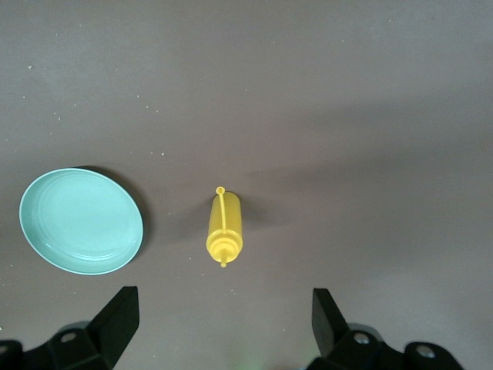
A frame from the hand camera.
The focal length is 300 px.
What lateral correction lines the TCP up with the mint-green plate at column 81, row 221?
Close to 27.7 cm to the left.
Is the gripper currently to the right of the yellow squeeze bottle at column 225, row 239, so that it must move left? Return a boolean.
true
tcp to the yellow squeeze bottle at column 225, row 239 along the approach axis, how far
Something like 21.2 cm.
